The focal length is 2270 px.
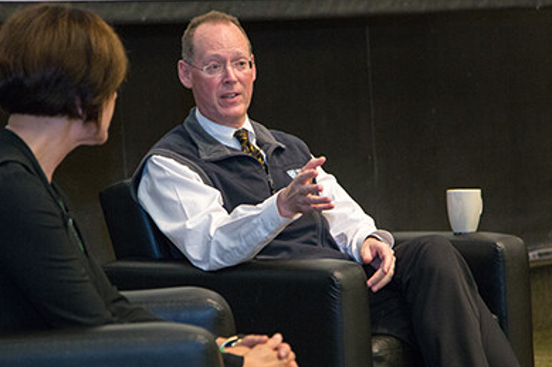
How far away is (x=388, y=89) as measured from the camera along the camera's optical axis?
921 centimetres

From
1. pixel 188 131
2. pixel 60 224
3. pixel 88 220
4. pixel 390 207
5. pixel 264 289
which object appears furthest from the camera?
pixel 390 207

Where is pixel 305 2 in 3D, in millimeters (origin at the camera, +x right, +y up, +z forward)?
(98, 600, 7502)

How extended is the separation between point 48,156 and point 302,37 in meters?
5.04

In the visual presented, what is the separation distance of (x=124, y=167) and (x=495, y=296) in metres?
2.63

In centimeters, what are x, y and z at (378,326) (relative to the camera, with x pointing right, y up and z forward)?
(23, -33, 516)

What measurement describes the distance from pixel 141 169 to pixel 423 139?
13.4 ft

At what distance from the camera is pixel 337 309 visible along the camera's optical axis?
451 cm

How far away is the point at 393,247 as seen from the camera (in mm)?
5705

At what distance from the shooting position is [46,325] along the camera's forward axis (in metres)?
3.60

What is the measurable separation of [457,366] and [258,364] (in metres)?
1.12

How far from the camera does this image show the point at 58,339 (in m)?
3.31

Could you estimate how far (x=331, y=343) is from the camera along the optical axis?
454 cm

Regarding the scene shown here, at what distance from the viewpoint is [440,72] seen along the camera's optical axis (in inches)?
376

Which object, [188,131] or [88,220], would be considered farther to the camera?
[88,220]

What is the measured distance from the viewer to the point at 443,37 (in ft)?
31.3

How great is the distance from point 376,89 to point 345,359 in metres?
4.68

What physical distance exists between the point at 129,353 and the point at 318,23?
5.58 meters

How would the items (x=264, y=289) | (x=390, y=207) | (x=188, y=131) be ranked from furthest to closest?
(x=390, y=207) → (x=188, y=131) → (x=264, y=289)

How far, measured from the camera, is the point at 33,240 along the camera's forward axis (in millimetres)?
3384

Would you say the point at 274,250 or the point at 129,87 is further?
the point at 129,87

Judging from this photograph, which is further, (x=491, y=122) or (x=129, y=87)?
(x=491, y=122)

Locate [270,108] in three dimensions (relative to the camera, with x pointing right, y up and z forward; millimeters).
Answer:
(-21, 282, 8517)
